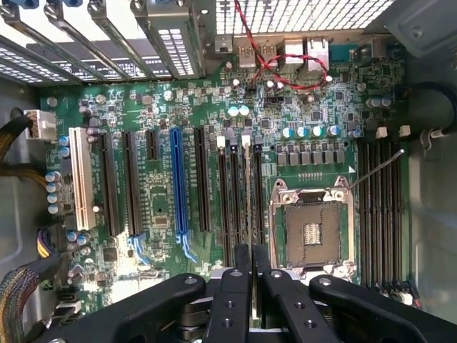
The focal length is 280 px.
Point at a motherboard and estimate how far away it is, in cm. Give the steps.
Pixel: (173, 169)
Edge pixels: (47, 197), (383, 160)
Apparent size = sqrt((383 - 47)**2 + (197 - 160)**2) = 338 px
Physical size ~ 29.7 cm
Distance from the camera = focal length * physical size / apparent size = 280 * 29.7 / 338 = 24.6 cm
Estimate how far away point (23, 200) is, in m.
0.226
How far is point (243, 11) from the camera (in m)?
0.174
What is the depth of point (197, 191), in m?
0.250
